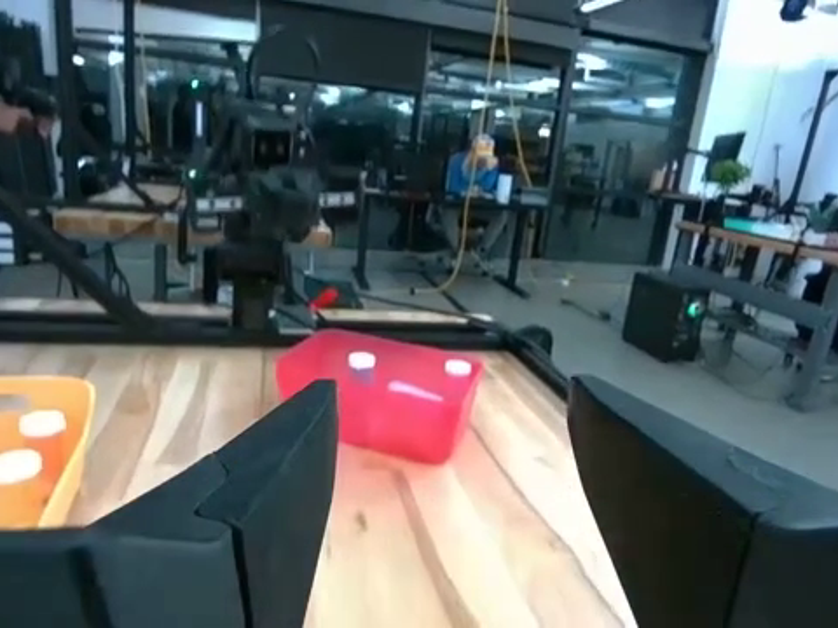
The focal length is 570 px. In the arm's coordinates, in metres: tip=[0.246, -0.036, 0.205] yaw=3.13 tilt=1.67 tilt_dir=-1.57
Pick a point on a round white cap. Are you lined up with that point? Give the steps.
Round white cap: at (44, 421)
Going straight down, the gripper lands: below the image
Error right in the image ≈ -0.250 m
Error up in the image ≈ 0.259 m
Image right, in the arm's axes = (cos(yaw), sin(yaw)) = (cos(3.13), sin(3.13)) = (-1.000, 0.012)
Image up, in the arm's axes = (-sin(yaw), cos(yaw)) = (-0.012, -1.000)
Move = error right × image right + error up × image up = -0.250 × (-1.000, 0.012) + 0.259 × (-0.012, -1.000) = (0.247, -0.262) m
Target = tip + move = (0.246, -0.036) + (0.247, -0.262) = (0.493, -0.298) m
Length of the move = √(0.247² + (-0.262)²) = 0.360 m
Lined up (within 0.02 m)? 0.360 ≥ 0.02, so no
